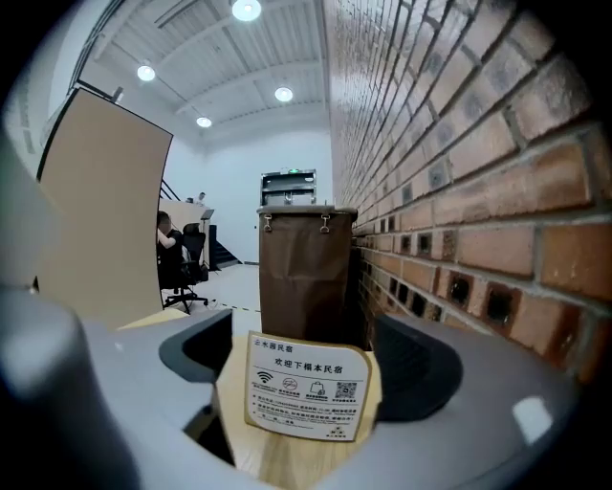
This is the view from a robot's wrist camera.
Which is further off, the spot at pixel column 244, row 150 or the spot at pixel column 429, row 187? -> The spot at pixel column 244, row 150 is more distant.
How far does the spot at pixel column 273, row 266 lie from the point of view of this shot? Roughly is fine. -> It's 0.6m away.
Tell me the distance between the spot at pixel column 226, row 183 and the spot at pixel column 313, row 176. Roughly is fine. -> Just about 3.0m.
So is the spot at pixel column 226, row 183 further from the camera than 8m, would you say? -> no
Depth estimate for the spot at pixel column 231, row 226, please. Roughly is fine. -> Close to 4.4m.
